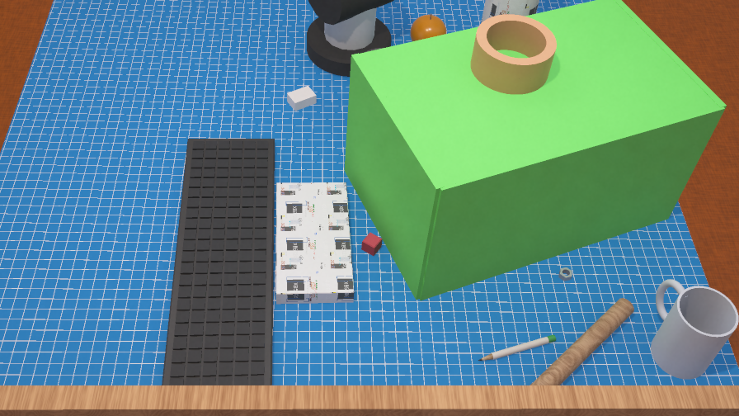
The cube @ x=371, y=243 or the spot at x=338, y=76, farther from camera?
spot at x=338, y=76

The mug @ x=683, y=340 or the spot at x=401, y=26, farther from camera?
spot at x=401, y=26

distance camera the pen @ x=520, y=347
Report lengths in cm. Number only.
107.0

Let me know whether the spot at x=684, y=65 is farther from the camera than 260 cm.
no

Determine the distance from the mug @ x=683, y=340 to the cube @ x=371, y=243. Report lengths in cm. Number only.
41.3

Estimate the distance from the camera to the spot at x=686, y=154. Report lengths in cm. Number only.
112.2

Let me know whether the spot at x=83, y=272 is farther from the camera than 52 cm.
yes

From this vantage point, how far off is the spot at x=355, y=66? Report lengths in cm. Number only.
109.2

